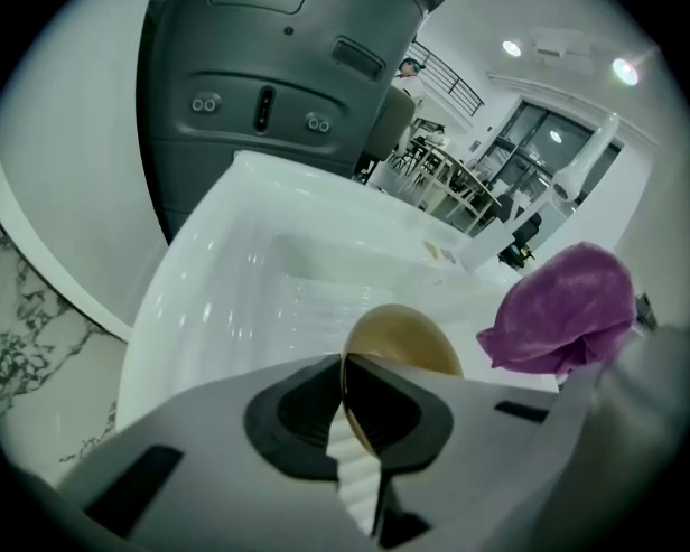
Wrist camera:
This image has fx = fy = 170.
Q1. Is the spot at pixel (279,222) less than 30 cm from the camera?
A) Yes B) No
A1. A

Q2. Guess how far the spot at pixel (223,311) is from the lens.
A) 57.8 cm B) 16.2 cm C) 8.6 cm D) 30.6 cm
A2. C

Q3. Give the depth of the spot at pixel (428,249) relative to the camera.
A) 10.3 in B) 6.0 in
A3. A

